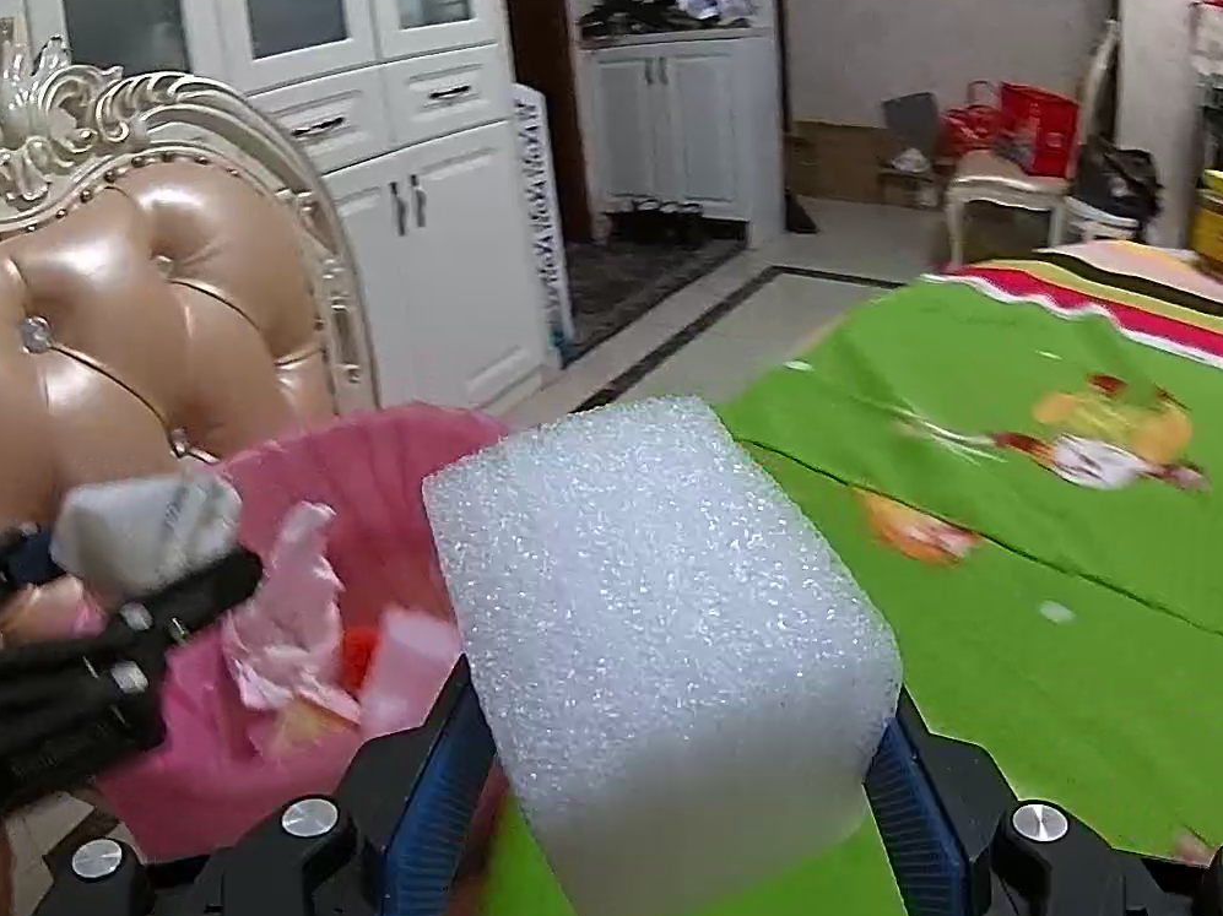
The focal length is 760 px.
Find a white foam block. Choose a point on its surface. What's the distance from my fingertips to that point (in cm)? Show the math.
Where the fingertips would meet: pixel (677, 696), depth ≈ 12.9 cm
White foam block: pixel (660, 641), depth ≈ 9.4 cm
Forward = object depth - fingertip depth = 9.4 - 12.9 = -3.5 cm
Right of the fingertips ≈ -0.2 cm
Down from the fingertips ≈ -1.7 cm
Total distance = √(forward² + right² + down²) = √((-3.5)² + (-0.2)² + (-1.7)²) = 3.9 cm
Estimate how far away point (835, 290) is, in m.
2.76
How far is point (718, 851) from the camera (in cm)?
9.9
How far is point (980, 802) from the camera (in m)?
0.08
